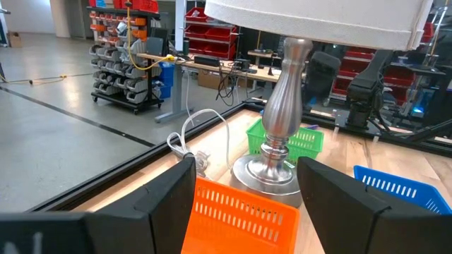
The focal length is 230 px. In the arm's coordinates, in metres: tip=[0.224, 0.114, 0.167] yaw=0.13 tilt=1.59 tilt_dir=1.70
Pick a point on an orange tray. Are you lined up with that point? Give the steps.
Orange tray: at (240, 211)
Spot straight below the gripper: below the image
Error right in the image ≈ 0.020 m
Error up in the image ≈ 0.147 m
Image right, in the arm's axes = (cos(yaw), sin(yaw)) = (cos(0.13), sin(0.13)) = (0.992, 0.130)
Image up, in the arm's axes = (-sin(yaw), cos(yaw)) = (-0.130, 0.992)
Move = error right × image right + error up × image up = 0.020 × (0.992, 0.130) + 0.147 × (-0.130, 0.992) = (0.001, 0.148) m
New position = tip + move = (0.224, 0.114) + (0.001, 0.148) = (0.225, 0.262) m
Distance to move = √(0.001² + 0.148²) = 0.148 m
Lined up (within 0.02 m)? 0.148 ≥ 0.02, so no
